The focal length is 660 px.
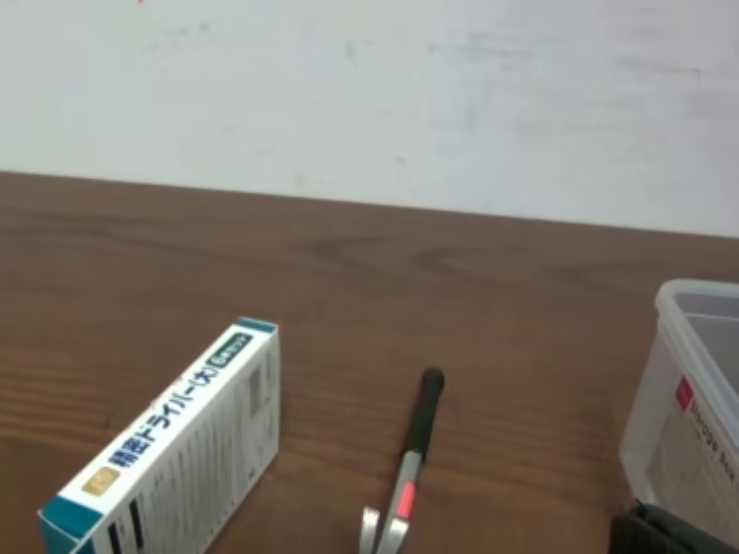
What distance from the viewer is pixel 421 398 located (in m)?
0.380

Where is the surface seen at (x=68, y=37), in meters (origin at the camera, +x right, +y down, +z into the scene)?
(-0.258, -0.206, 0.544)

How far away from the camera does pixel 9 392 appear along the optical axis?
1.137 ft

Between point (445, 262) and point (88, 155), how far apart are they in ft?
1.134

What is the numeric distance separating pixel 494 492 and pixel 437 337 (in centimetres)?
13.1

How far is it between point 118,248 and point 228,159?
0.478 feet

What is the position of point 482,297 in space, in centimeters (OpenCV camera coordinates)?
(8.1, 1.5, 50.1)

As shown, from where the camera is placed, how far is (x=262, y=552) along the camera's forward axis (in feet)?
0.925

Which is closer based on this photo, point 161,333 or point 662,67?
point 161,333

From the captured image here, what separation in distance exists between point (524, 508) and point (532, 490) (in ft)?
0.044

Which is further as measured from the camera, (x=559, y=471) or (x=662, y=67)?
(x=662, y=67)

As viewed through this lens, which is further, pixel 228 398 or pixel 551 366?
pixel 551 366

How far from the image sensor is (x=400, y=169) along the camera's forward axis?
1.975ft

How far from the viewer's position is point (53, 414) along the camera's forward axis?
1.107ft

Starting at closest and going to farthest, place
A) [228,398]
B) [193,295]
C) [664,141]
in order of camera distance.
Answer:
[228,398]
[193,295]
[664,141]

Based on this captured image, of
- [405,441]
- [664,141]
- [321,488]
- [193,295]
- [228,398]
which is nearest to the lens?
[228,398]

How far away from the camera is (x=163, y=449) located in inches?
8.78

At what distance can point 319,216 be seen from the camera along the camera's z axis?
0.593 meters

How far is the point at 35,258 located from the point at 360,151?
0.288 meters

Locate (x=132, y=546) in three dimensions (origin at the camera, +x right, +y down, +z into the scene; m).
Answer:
(-0.081, 0.093, 0.214)

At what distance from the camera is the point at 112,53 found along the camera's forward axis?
21.69 inches

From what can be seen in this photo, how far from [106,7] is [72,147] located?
5.29 inches

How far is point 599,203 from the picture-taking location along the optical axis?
2.023 ft
